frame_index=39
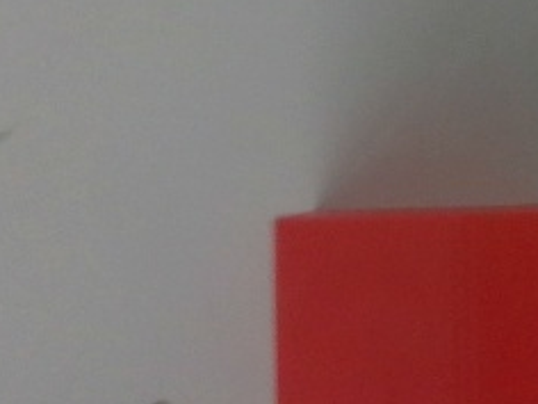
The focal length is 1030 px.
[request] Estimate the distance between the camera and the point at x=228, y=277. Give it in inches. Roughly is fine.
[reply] 9
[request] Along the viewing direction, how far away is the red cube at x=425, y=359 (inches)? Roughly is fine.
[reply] 7
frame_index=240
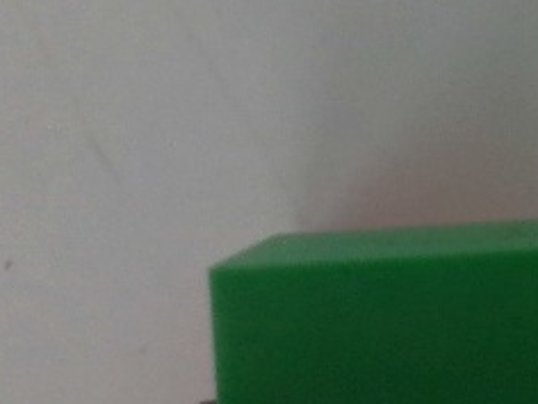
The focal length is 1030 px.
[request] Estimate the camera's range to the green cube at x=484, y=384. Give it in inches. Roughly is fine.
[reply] 4
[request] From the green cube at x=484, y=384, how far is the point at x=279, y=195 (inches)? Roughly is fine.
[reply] 4
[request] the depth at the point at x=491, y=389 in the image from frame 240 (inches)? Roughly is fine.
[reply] 4
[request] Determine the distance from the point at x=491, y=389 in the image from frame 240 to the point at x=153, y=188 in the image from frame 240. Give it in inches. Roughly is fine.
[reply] 4
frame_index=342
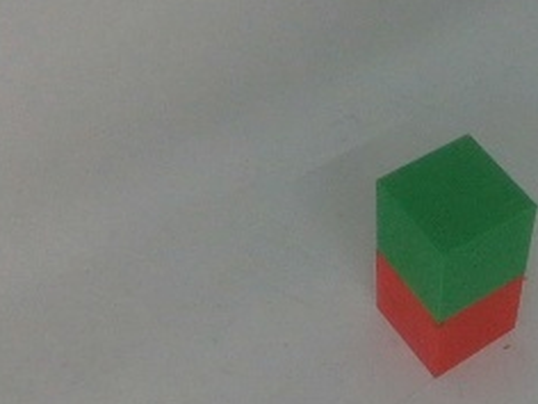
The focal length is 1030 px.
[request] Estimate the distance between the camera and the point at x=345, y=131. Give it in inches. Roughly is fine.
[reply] 24
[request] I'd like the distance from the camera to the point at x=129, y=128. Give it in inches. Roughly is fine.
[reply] 25
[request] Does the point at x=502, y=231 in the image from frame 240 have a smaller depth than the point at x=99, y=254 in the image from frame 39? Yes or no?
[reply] Yes.
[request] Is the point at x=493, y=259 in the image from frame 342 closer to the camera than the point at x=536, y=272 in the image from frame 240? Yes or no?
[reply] No.
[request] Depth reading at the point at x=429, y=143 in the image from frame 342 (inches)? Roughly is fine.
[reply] 24
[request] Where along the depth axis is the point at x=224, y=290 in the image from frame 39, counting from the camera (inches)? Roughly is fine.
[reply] 9
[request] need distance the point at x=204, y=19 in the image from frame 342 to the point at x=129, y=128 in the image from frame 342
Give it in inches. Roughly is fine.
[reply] 4
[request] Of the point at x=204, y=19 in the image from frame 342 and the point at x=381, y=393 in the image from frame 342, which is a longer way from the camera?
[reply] point at x=204, y=19 in the image from frame 342
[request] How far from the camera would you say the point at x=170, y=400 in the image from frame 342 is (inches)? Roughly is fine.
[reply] 20
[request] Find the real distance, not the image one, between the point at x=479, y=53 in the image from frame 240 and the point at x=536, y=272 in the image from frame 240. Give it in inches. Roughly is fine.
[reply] 4
